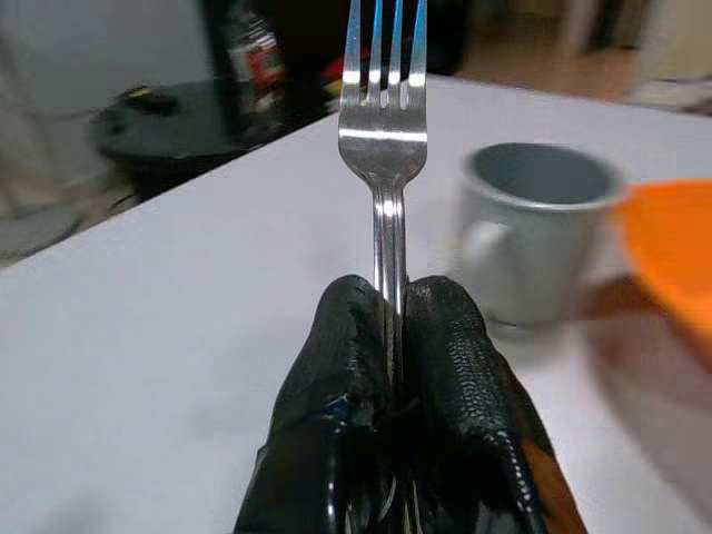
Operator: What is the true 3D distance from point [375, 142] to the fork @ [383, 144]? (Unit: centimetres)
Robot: 0.2 centimetres
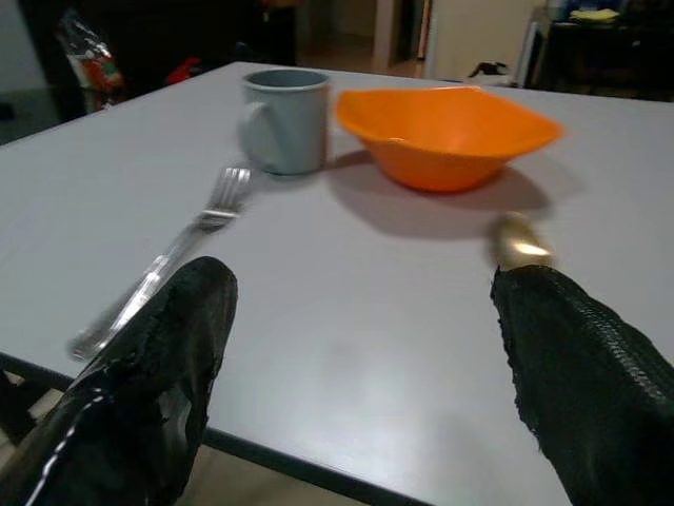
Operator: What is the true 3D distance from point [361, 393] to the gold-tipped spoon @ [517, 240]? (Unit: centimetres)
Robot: 14.3 centimetres
